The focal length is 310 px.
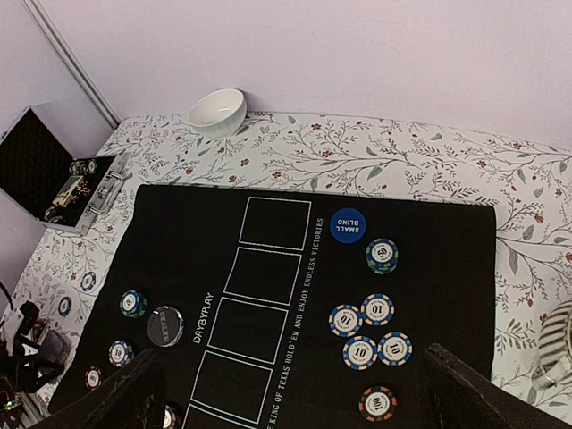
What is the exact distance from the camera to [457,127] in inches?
18.19

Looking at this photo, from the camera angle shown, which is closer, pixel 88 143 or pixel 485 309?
pixel 485 309

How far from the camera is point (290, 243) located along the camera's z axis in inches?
16.36

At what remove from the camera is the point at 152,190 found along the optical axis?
531mm

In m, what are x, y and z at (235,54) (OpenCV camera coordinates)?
(-0.096, -0.291, 0.502)

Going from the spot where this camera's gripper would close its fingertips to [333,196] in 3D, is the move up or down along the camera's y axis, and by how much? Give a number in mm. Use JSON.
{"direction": "up", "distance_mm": 76}

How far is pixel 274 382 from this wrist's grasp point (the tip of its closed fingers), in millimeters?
269

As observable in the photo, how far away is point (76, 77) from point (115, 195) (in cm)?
40.8

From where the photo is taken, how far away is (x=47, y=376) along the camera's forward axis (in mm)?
349

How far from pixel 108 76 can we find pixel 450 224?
83.3cm

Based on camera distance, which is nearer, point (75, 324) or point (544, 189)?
point (544, 189)

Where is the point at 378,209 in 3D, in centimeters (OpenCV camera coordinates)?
(12.4, -0.4, 40.4)

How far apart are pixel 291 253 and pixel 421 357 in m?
0.213

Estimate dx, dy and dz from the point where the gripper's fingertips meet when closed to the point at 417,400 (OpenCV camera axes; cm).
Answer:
(13.9, 15.1, 17.3)

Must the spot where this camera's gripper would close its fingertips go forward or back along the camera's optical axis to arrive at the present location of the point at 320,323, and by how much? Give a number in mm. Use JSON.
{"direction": "forward", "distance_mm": 253}

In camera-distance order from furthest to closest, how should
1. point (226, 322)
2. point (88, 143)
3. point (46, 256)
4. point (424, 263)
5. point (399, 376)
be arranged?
point (88, 143)
point (46, 256)
point (226, 322)
point (424, 263)
point (399, 376)

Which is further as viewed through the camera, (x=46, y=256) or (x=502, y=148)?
(x=46, y=256)

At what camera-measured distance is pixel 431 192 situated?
1.340ft

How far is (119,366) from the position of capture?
35.6cm

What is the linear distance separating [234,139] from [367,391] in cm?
48.9

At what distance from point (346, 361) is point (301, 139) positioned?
0.374 m

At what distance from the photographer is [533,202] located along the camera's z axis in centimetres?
35.2

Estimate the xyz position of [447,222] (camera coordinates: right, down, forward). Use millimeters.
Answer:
(210, 13, 365)

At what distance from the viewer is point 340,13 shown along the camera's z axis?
1.236 feet

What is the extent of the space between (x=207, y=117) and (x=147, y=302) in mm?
378

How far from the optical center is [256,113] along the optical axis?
0.614 metres

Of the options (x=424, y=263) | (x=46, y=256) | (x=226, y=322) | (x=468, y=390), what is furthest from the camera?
(x=46, y=256)
